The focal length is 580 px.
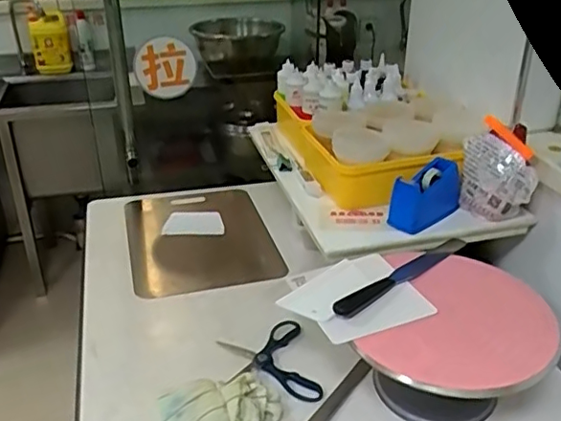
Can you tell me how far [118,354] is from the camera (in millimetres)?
937

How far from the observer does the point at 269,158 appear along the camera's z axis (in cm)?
126.4

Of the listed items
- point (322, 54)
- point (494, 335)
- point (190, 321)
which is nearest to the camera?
point (494, 335)

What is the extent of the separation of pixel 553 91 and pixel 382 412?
0.642m

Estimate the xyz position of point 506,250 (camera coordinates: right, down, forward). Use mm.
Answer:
(424, 74, 1091)

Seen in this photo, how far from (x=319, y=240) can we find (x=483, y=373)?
36.3 centimetres

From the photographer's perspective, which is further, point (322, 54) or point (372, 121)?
point (322, 54)

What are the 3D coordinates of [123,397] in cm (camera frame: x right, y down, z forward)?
(-23.1, 27.4, 85.4)

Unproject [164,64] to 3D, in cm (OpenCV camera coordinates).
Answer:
(-26.6, -33.4, 133.2)

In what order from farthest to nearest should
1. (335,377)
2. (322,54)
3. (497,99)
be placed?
1. (322,54)
2. (497,99)
3. (335,377)

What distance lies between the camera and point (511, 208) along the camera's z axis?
3.198ft

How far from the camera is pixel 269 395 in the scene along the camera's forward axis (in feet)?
2.690

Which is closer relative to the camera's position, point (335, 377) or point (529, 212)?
point (335, 377)

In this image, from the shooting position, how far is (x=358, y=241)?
95.8cm

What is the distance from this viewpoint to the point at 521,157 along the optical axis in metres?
0.962

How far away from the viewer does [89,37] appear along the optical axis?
253.2 cm

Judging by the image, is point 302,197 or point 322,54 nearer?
point 302,197

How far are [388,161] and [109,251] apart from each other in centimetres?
59.1

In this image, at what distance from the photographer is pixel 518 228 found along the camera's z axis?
101.8 cm

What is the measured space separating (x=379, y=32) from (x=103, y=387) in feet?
7.294

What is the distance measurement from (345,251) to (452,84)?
2.089 feet

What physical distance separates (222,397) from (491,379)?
349mm

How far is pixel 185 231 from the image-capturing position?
127.6cm
